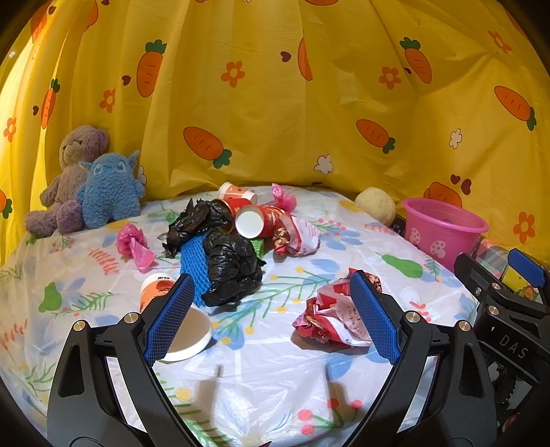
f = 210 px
(1) How far away does pixel <285, 91> sit from the point where this was shot?
A: 46 cm
B: 13 cm
C: 25 cm
Solution: A: 46 cm
(2) How far away does pixel <105, 176> sit from the point where this was shot?
A: 39 cm
B: 168 cm
C: 81 cm
Solution: A: 39 cm
(3) How far away does pixel <119, 280> sit from the point where this was shot?
A: 7 cm
B: 25 cm
C: 13 cm
Solution: B: 25 cm
(4) How far away does pixel <181, 351> sit from the point where this was shot?
A: 26 cm
B: 16 cm
Solution: B: 16 cm
(5) How far away does pixel <178, 378> sit from the point where this was shot?
A: 14 cm
B: 7 cm
Solution: A: 14 cm
(6) How far away does pixel <317, 189> sit from the point where this was shot?
A: 64 cm
B: 102 cm
C: 40 cm
Solution: A: 64 cm
(7) Looking at this photo, what's the depth of pixel <130, 326>?
A: 6 cm
B: 10 cm
C: 18 cm
D: 30 cm
Solution: A: 6 cm
